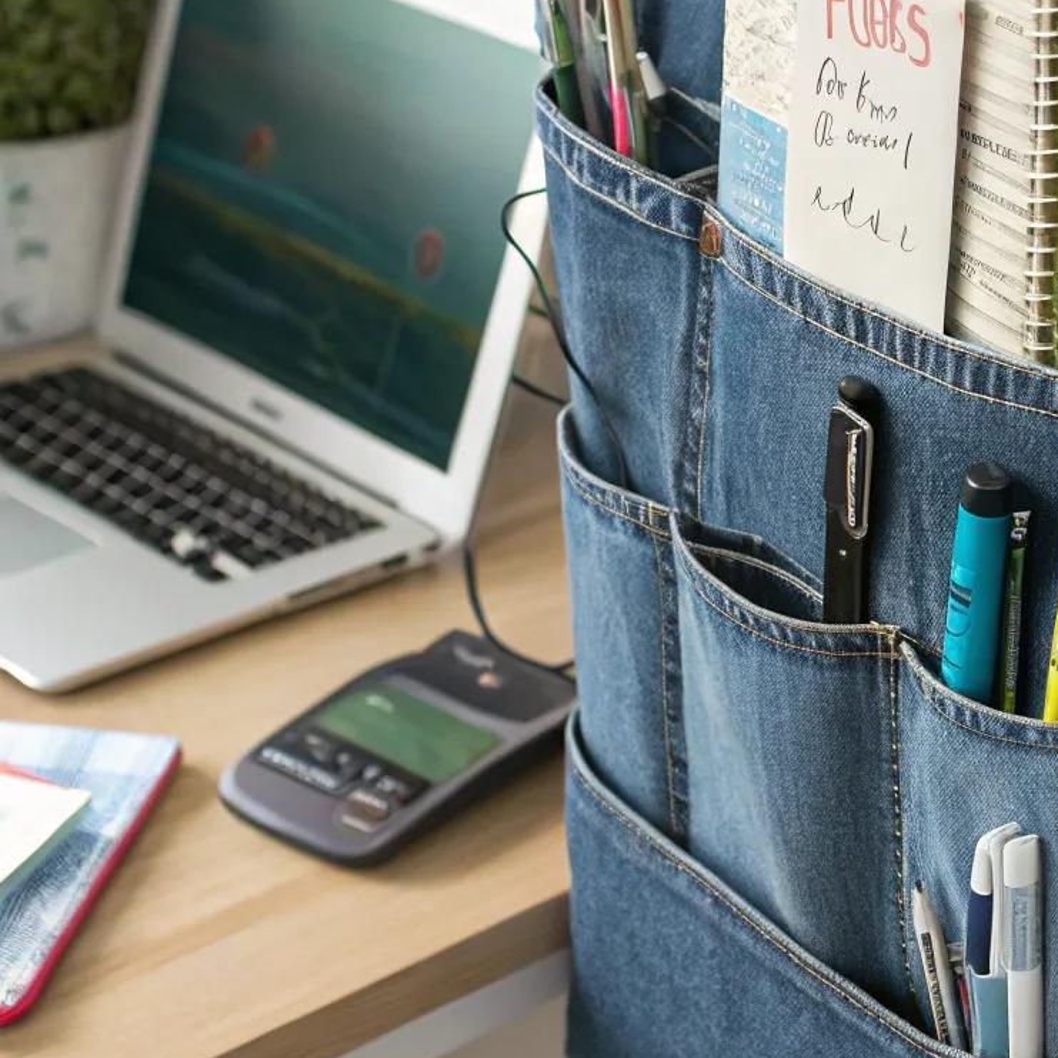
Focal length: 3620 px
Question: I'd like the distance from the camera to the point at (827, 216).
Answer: ~1.19 metres

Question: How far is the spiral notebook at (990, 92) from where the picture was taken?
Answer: ~1.13 metres

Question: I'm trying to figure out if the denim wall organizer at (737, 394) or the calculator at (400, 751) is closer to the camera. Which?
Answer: the denim wall organizer

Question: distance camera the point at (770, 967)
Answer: ~1.31 metres

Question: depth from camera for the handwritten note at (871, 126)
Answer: ~1.17 metres

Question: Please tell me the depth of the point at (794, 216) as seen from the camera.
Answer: ~1.21 metres

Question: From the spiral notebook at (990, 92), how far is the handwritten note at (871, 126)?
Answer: ~0.05 metres

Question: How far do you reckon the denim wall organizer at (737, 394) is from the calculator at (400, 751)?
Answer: ~0.28 metres

